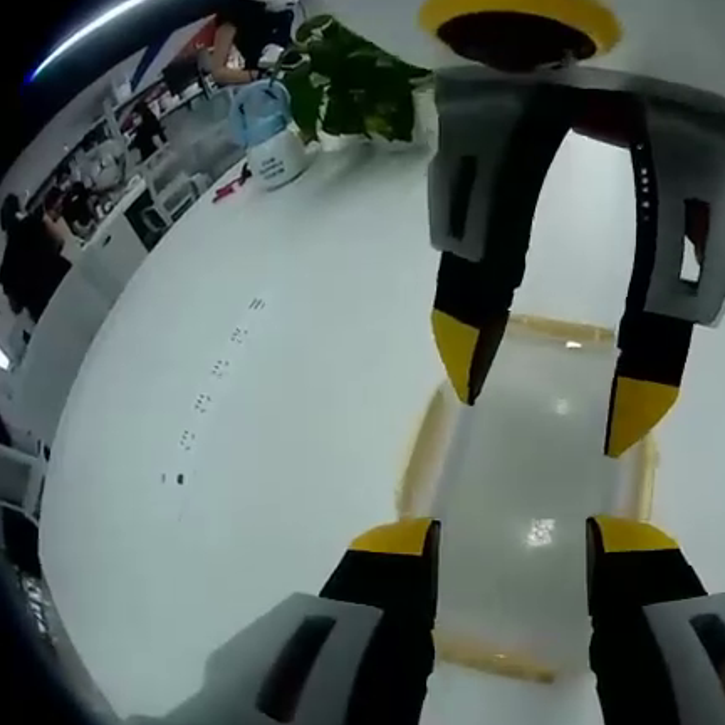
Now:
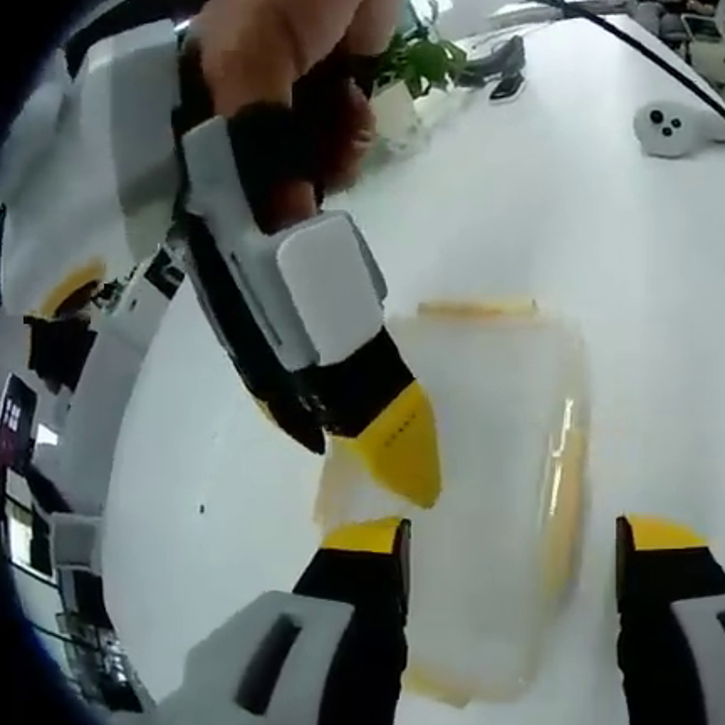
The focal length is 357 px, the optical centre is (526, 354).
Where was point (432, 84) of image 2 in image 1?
hidden
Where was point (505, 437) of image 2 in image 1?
[551, 442]
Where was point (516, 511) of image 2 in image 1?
[559, 508]
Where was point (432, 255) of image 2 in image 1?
hidden
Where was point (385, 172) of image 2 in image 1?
[419, 168]
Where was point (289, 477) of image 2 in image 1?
[303, 459]
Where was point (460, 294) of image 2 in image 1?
hidden
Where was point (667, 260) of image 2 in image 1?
hidden
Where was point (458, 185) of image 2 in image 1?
hidden
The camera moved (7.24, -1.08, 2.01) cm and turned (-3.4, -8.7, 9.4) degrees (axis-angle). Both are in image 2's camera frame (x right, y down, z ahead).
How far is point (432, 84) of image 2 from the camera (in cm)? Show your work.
In image 1: hidden, so can't triangulate
Depth: about 41.7 cm
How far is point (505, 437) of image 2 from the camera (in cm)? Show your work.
In image 1: (551, 442)
Lens distortion: small
Corrected for the turn = (551, 442) rotated by (3.4, 8.7, -9.4) degrees = (618, 412)
Shift in x = 618 - 505 = 113 px
Pixels from centre = 618 - 526 = 92 px
Depth = (focal length * move right - pixels from centre * move ahead) / shift = (357 * 7.24 - 92 * 2.01) / 113 = (2584.68 - 184.92) / 113 = 2399.76 / 113 = 21.2 cm
